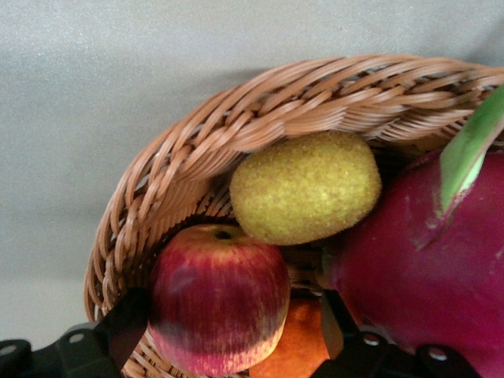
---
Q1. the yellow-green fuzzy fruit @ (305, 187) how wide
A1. about 1.7 inches

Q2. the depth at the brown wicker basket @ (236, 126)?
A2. about 4.2 inches

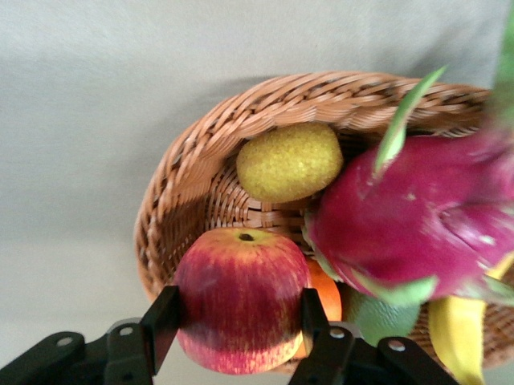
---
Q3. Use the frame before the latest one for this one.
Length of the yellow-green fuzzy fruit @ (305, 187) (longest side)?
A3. about 2.4 inches

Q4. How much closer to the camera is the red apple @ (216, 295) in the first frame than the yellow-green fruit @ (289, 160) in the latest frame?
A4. 1.9 inches

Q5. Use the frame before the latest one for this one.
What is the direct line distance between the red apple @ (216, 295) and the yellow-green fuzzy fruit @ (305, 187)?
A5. about 2.2 inches

